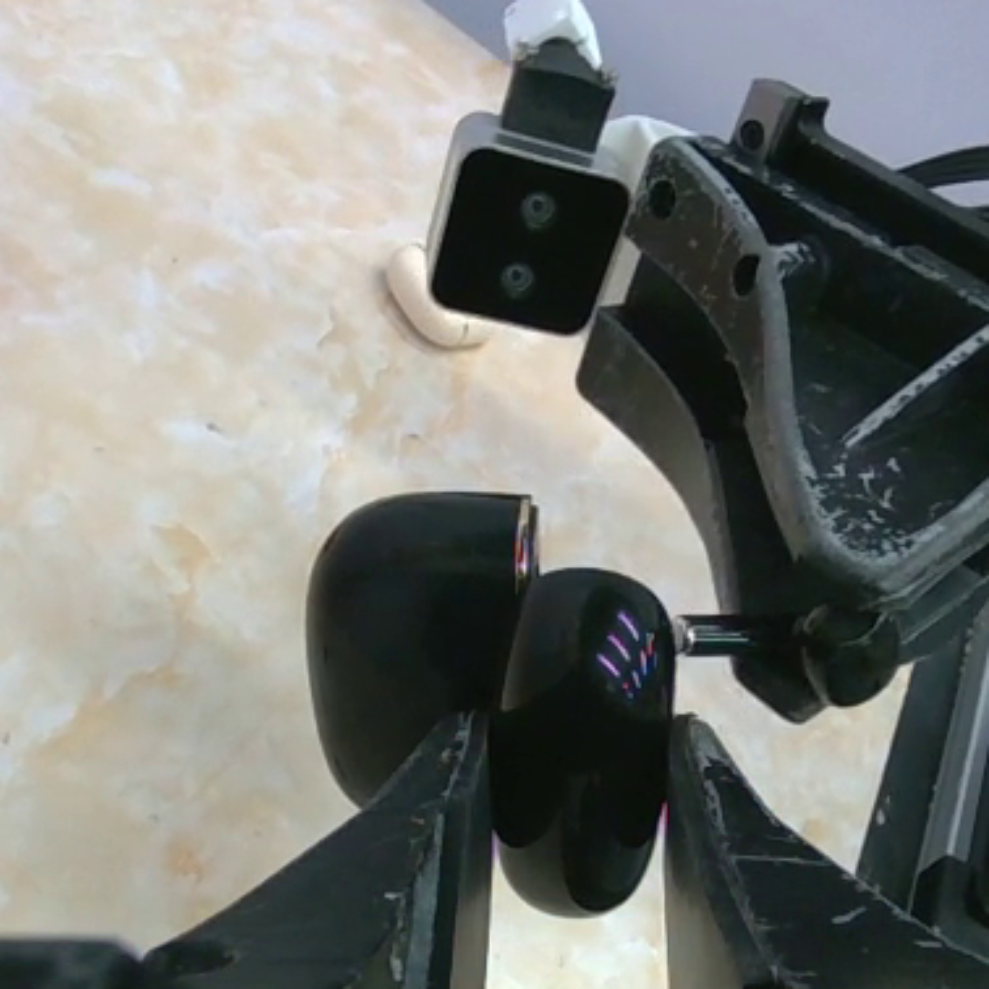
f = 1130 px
Distance of the dark earbud located at (589, 694) from the lens?
about 12.8 cm
Give an estimate of the overall length of the dark earbud located at (589, 694).
about 4.2 cm
Planning a pinch grasp on the dark earbud located at (589, 694): how wide is it?
about 2.0 cm
